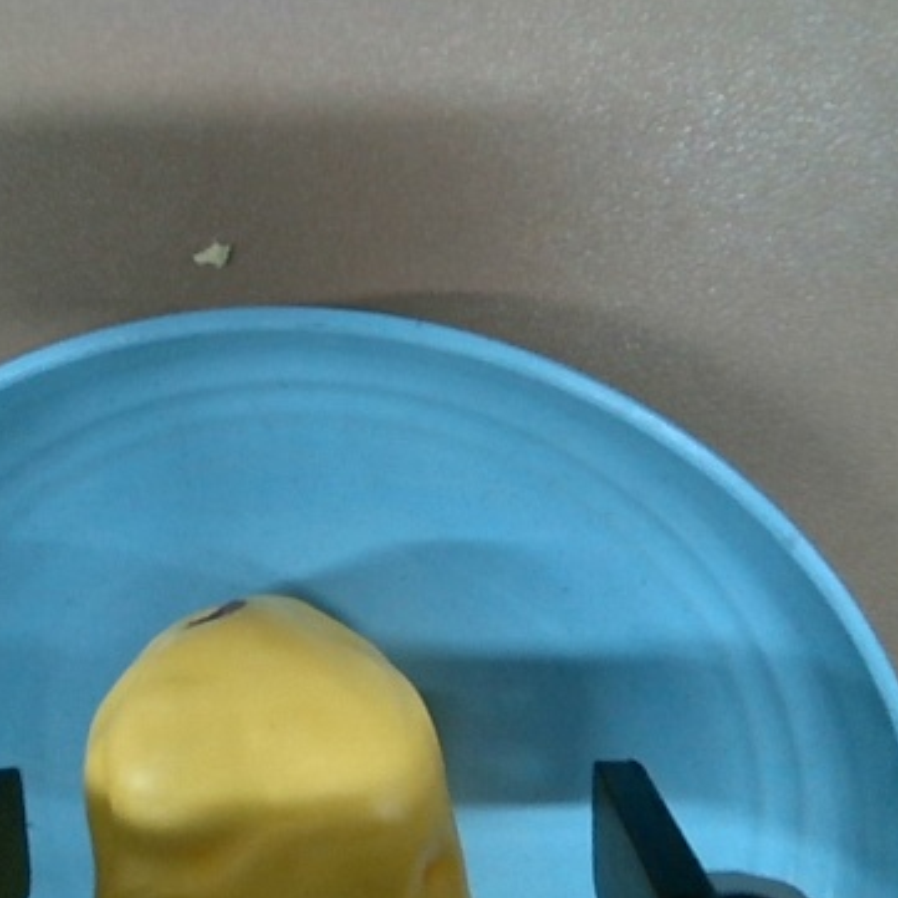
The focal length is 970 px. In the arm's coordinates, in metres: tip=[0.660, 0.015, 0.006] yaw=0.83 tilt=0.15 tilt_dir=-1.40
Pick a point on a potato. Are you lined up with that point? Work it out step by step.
Potato: at (274, 817)
Where the gripper would land: (311, 784)
Offset right in the image: about 0.000 m
Offset up in the image: about 0.013 m, after correcting for the viewing angle (in raw pixels, the point is below the landing spot)
Image right, in the arm's axes = (cos(yaw), sin(yaw)) = (cos(0.83), sin(0.83)) = (0.675, 0.738)
Image up, in the arm's axes = (-sin(yaw), cos(yaw)) = (-0.738, 0.675)
Move = offset right * image right + offset up * image up = 0.000 * (0.675, 0.738) + 0.013 * (-0.738, 0.675) = (-0.010, 0.009) m
Goal = tip + move = (0.660, 0.015) + (-0.010, 0.009) = (0.650, 0.024) m
Length of the move = sqrt((-0.010)^2 + 0.009^2) = 0.013 m
Lined up (within 0.02 m)? 0.013 < 0.02, so yes
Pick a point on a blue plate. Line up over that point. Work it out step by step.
Blue plate: at (615, 508)
Where the gripper would land: (311, 784)
Offset right in the image: about 0.050 m
Offset up in the image: about 0.049 m
Image right, in the arm's axes = (cos(yaw), sin(yaw)) = (cos(0.83), sin(0.83)) = (0.675, 0.738)
Image up, in the arm's axes = (-sin(yaw), cos(yaw)) = (-0.738, 0.675)
Move = offset right * image right + offset up * image up = 0.050 * (0.675, 0.738) + 0.049 * (-0.738, 0.675) = (-0.002, 0.070) m
Goal = tip + move = (0.660, 0.015) + (-0.002, 0.070) = (0.658, 0.085) m
Length of the move = sqrt((-0.002)^2 + 0.070^2) = 0.070 m
Lined up before moving (within 0.02 m)? 0.070 >= 0.02, so no
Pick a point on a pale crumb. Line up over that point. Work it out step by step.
Pale crumb: at (212, 254)
Where the gripper would land: (311, 784)
Offset right in the image: about -0.014 m
Offset up in the image: about 0.088 m
Image right, in the arm's axes = (cos(yaw), sin(yaw)) = (cos(0.83), sin(0.83)) = (0.675, 0.738)
Image up, in the arm's axes = (-sin(yaw), cos(yaw)) = (-0.738, 0.675)
Move = offset right * image right + offset up * image up = -0.014 * (0.675, 0.738) + 0.088 * (-0.738, 0.675) = (-0.074, 0.049) m
Goal = tip + move = (0.660, 0.015) + (-0.074, 0.049) = (0.586, 0.064) m
Length of the move = sqrt((-0.074)^2 + 0.049^2) = 0.089 m
Lined up before moving (within 0.02 m)? 0.089 >= 0.02, so no
